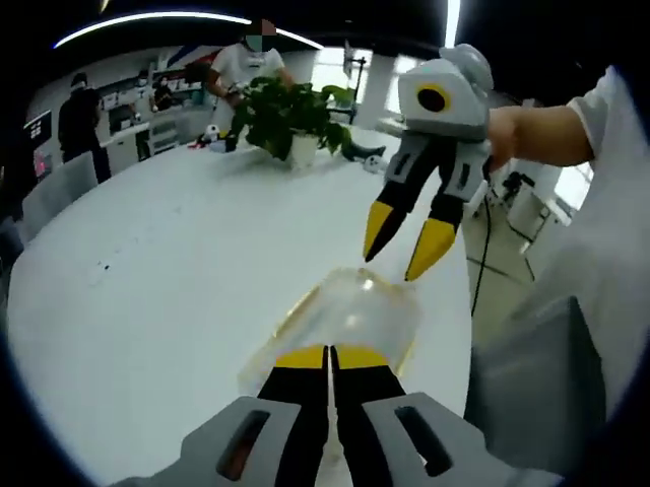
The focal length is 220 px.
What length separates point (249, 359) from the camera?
0.205m

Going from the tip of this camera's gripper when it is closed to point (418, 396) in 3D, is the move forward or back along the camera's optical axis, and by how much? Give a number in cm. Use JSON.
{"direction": "back", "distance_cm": 6.9}

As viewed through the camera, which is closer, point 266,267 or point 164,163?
point 266,267

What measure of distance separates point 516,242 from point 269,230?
333.5 cm

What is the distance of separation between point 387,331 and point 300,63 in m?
6.206

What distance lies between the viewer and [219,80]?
97.3 centimetres

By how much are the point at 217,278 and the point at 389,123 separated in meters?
3.843

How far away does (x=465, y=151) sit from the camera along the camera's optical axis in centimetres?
14.2

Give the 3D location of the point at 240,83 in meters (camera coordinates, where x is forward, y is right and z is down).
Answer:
(0.990, -0.569, -1.011)

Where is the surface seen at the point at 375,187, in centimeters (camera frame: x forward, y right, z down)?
(61.6, 13.2, -16.9)

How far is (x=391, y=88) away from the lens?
377.2cm

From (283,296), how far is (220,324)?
9.4cm

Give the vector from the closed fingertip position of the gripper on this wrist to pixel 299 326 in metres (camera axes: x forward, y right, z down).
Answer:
(0.126, -0.036, 0.050)

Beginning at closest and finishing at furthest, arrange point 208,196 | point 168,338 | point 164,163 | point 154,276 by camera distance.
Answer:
point 168,338 → point 154,276 → point 208,196 → point 164,163

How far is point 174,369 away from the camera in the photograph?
6.55 inches

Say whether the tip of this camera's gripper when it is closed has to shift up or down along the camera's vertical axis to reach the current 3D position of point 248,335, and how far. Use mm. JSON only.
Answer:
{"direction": "down", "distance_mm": 58}

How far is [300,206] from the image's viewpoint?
0.465 metres

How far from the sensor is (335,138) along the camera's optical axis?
582 mm

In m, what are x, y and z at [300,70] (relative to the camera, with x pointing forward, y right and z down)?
(4.207, -0.789, -4.497)

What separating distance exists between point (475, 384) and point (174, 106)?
524.2 cm

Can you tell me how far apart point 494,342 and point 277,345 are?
0.301 m

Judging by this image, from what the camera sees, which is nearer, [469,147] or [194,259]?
[469,147]

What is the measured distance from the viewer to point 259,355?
20.8 centimetres

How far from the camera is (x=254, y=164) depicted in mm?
627

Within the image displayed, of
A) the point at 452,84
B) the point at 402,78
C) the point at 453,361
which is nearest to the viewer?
the point at 452,84

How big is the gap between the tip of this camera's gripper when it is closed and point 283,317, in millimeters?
149

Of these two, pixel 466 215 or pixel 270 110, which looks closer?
pixel 466 215
